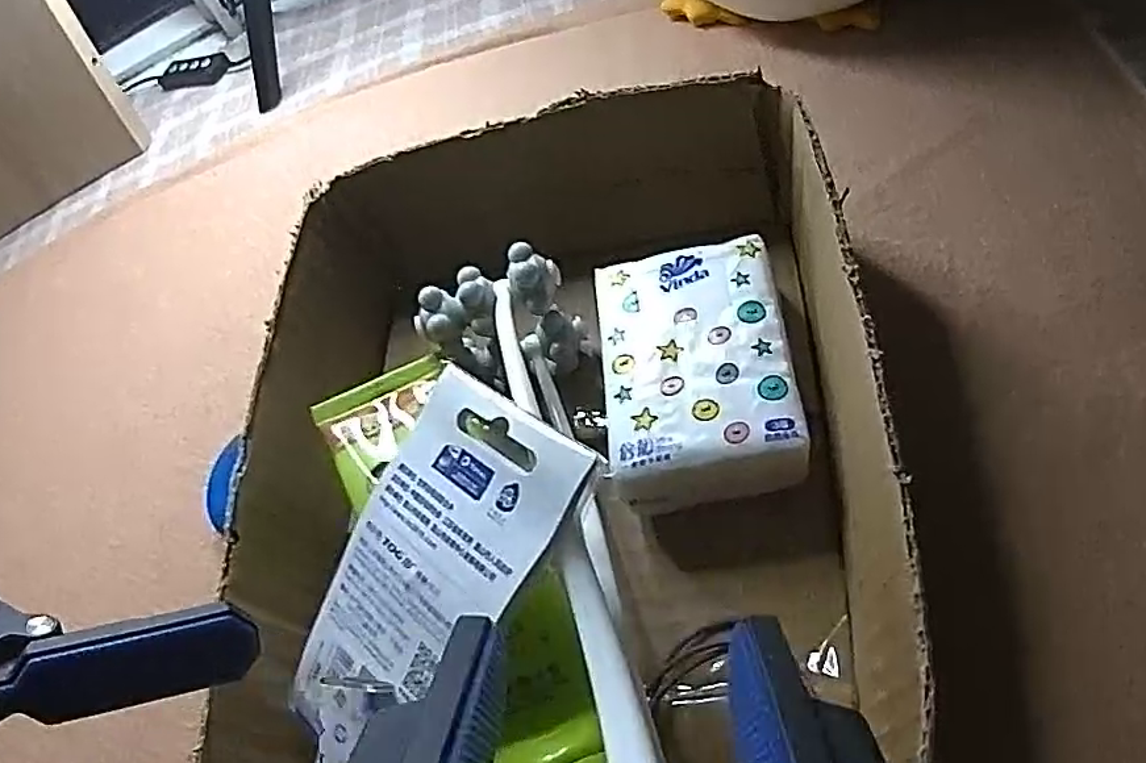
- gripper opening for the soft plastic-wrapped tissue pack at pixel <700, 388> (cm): 5.2
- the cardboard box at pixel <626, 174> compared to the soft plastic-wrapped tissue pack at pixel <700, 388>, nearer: soft plastic-wrapped tissue pack
